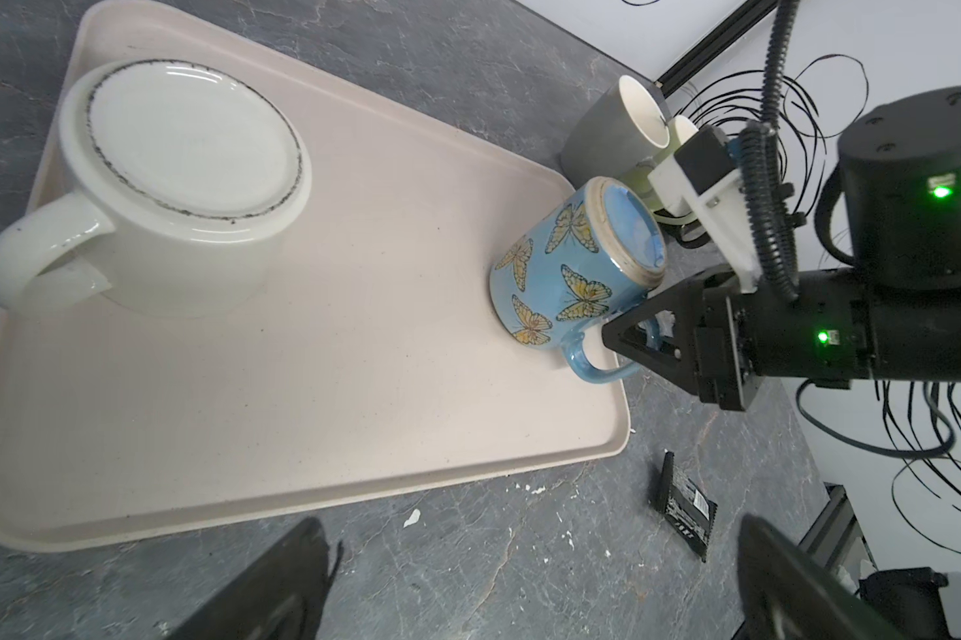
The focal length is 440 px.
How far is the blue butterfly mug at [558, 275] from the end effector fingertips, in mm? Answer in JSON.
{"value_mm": 218}
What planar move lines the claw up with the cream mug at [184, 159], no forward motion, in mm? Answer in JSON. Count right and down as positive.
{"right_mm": -134, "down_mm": -53}
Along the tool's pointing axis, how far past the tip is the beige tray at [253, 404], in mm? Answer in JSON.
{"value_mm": 115}
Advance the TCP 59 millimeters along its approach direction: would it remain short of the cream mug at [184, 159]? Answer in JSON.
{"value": true}
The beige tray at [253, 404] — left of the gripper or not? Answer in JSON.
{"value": true}
